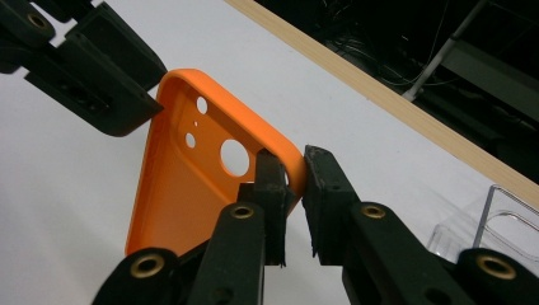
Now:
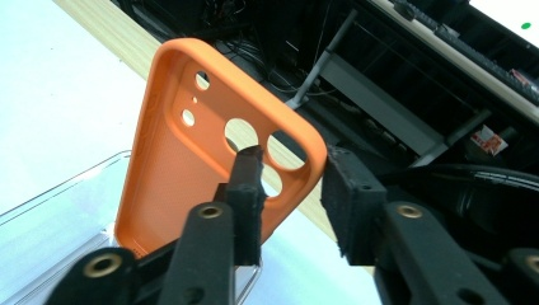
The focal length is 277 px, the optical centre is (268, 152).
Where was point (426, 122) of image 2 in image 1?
out of view
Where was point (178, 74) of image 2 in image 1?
moved
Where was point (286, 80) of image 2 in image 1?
[397, 73]
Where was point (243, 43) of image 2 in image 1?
[350, 40]
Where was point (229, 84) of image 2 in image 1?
moved
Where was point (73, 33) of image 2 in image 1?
[332, 81]
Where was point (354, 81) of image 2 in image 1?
[485, 68]
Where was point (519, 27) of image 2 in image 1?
out of view
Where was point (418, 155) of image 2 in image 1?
out of view
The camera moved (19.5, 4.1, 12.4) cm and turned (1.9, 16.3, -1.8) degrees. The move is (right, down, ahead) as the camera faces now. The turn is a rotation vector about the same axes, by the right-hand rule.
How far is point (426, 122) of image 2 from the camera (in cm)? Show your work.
In image 1: out of view, so can't triangulate
Depth: about 142.1 cm
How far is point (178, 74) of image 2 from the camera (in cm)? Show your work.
In image 1: it moved, so can't triangulate
Depth: about 10.0 cm
